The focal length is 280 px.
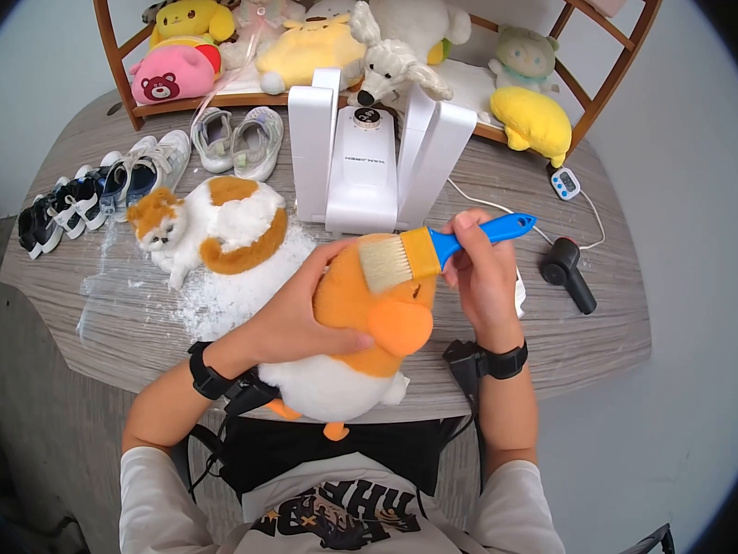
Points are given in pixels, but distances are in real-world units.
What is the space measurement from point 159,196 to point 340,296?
0.800ft

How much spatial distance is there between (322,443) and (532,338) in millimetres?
362

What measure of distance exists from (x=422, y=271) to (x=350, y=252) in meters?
0.067

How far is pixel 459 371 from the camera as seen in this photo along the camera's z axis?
0.943 feet

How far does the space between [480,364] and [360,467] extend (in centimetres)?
22.5

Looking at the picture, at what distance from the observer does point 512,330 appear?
0.255 metres

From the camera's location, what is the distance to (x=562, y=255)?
0.396 metres

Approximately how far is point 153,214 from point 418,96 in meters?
0.350

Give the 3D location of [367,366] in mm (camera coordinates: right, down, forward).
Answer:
(-1, 81, 249)

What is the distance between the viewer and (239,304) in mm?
339

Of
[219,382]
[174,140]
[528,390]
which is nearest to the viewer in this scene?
[219,382]

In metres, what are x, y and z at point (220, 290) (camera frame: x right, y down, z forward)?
(-0.196, 0.019, 0.340)

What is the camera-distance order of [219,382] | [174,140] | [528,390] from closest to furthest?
[219,382] < [528,390] < [174,140]

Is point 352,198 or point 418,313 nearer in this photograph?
point 418,313

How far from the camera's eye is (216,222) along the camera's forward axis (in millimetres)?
335

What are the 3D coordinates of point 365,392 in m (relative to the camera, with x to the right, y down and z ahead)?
(-0.003, 0.109, 0.253)

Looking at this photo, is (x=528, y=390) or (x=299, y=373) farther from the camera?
(x=528, y=390)

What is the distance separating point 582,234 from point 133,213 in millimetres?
784

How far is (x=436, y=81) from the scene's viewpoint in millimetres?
239

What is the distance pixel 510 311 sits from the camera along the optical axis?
9.65 inches

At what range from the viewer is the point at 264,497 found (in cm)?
30.8

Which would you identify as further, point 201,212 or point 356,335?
point 201,212

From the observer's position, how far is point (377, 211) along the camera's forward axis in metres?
0.352
